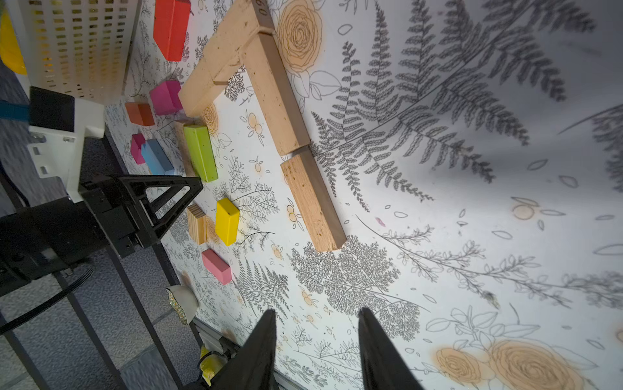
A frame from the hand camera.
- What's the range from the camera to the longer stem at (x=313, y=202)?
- 6.7 in
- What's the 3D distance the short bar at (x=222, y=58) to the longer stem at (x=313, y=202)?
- 5.3 in
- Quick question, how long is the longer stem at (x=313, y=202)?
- 3.0 in
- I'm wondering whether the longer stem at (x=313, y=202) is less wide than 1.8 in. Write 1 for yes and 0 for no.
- 1
